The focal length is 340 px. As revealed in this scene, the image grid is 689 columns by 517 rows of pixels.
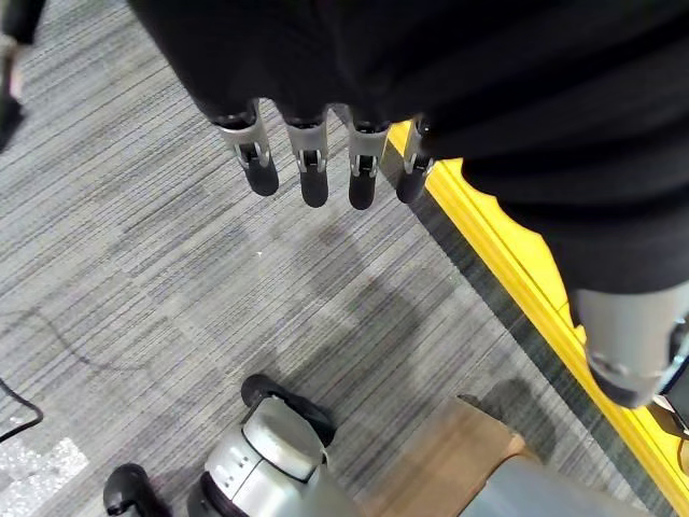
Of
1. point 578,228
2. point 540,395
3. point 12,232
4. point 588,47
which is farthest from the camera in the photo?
point 540,395

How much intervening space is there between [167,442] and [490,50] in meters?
0.685

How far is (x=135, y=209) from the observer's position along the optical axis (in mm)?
571

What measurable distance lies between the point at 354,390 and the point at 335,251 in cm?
26.2

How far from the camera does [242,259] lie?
23.54 inches

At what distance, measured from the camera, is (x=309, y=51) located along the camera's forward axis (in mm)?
61

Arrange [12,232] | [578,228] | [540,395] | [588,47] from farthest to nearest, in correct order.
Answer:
1. [540,395]
2. [12,232]
3. [578,228]
4. [588,47]

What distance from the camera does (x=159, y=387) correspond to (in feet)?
1.853

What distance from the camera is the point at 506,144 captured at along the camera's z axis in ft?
0.201

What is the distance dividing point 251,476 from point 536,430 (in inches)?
25.50

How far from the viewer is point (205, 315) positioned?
58.2cm

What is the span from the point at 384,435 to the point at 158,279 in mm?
491

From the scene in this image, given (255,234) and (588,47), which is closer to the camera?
(588,47)

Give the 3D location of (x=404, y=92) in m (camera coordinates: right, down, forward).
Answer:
(0.010, -0.034, 0.061)

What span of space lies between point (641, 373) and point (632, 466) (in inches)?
34.92

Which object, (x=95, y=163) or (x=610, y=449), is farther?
(x=610, y=449)

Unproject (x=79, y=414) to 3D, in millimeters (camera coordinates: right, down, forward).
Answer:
(-442, 221, 540)

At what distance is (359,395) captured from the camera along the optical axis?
620 millimetres

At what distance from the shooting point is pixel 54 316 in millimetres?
540

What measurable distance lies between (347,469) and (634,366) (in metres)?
0.625

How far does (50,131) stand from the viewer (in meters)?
0.554

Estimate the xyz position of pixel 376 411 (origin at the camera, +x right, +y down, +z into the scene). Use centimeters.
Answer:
(4.5, 25.1, 62.5)
